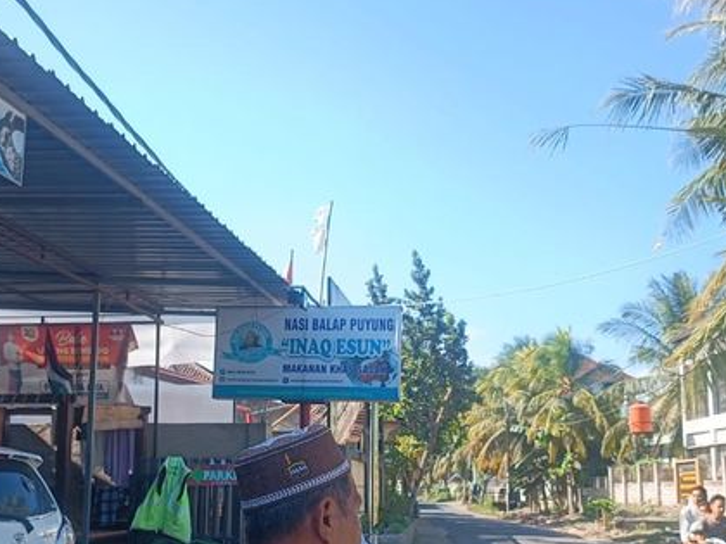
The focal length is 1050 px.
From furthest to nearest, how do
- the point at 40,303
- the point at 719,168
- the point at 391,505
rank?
the point at 391,505
the point at 719,168
the point at 40,303

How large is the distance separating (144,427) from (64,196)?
5451 millimetres

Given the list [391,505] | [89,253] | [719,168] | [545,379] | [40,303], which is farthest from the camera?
[545,379]

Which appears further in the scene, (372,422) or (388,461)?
(388,461)

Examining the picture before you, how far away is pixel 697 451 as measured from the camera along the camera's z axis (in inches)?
1860

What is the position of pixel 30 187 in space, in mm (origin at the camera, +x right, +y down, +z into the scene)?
(-2466, -628, 7645)

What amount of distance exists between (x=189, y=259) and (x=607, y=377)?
4421cm

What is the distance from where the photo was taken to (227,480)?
34.3ft

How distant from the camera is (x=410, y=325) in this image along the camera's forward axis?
3583 centimetres

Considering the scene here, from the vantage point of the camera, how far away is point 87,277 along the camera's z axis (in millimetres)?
10732

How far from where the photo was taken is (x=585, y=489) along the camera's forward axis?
4984 centimetres

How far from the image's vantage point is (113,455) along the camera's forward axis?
1269 cm

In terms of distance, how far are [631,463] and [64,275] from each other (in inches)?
1625

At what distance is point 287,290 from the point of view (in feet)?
38.7

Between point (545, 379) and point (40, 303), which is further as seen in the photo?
point (545, 379)

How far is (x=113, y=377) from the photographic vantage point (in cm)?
1355

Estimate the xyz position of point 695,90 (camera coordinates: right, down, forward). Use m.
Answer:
(4.82, -2.62, 15.91)

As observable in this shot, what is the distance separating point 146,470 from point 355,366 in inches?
100

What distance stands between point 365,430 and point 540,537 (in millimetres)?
14532

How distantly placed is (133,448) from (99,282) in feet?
8.86

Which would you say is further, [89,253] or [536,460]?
[536,460]

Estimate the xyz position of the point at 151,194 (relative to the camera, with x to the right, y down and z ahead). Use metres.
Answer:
(-1.60, -0.58, 7.84)

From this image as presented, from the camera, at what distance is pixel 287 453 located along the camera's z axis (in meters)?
2.09
